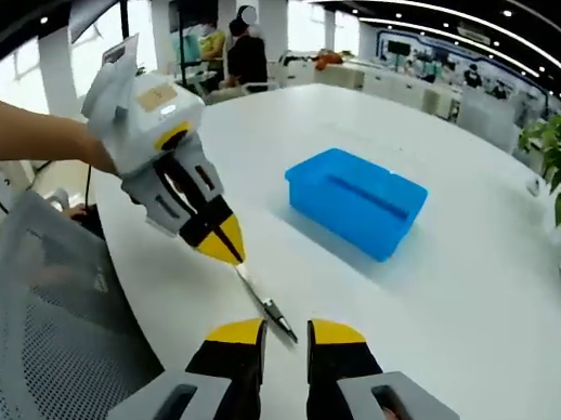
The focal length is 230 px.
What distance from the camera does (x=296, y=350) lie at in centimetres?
17.5

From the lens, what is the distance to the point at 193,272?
0.238 meters

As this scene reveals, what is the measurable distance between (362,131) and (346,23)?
6050mm

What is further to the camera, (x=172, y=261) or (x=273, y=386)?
(x=172, y=261)

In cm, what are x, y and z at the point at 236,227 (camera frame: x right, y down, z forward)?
(-4.1, 1.7, 21.1)

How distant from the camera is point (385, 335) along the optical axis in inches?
7.05

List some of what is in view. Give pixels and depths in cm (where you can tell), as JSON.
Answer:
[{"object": "mesh chair", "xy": [54, 343]}, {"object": "tweezers", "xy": [270, 309], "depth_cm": 19.9}]

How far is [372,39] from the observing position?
182.36 inches

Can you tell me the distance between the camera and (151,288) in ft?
0.714

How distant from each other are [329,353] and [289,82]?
373.6cm

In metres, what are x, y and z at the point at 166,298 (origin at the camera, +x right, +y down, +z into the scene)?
(-0.122, 0.094, 0.210)

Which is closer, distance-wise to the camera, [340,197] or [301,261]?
[301,261]

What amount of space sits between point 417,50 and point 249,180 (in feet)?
19.762

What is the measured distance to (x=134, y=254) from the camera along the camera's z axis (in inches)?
9.93

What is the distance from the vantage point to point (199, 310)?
20.3 cm

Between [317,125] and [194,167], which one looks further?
[317,125]

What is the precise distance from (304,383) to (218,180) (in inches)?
7.71

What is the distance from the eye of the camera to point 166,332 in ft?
0.592
